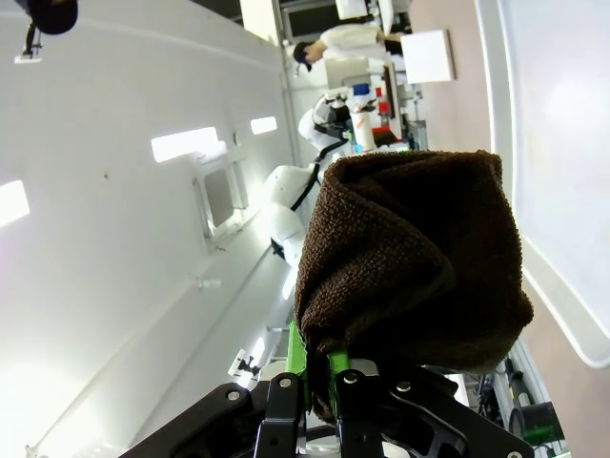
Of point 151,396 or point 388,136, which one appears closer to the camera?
point 151,396

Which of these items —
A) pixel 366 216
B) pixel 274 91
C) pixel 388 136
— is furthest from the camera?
pixel 274 91

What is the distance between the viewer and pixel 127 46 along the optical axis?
2.04 metres

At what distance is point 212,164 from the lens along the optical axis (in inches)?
127.12

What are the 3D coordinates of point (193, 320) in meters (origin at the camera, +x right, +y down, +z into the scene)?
(-0.890, 0.681, 2.671)

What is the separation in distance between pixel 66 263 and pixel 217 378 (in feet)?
5.87

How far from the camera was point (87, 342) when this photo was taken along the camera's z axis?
1622mm

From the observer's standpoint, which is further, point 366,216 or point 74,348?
point 74,348

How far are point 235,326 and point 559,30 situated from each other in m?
3.44

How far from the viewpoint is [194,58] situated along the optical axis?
2.98 m

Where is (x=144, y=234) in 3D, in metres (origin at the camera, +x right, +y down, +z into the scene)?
(-1.106, -0.011, 2.244)

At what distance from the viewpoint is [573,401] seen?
22.6cm

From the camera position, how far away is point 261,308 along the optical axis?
4.00m

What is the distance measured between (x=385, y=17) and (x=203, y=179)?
2065 millimetres

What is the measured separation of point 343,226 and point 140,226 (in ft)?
7.79

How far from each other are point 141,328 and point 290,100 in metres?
4.41

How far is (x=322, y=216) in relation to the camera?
0.394 ft

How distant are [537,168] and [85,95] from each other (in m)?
2.26

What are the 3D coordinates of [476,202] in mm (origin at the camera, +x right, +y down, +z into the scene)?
(60, -11, 110)

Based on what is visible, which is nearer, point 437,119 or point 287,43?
point 437,119

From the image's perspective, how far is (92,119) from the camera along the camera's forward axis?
179.5 centimetres

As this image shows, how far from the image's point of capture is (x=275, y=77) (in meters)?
5.21

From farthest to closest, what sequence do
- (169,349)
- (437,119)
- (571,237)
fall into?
(169,349), (437,119), (571,237)
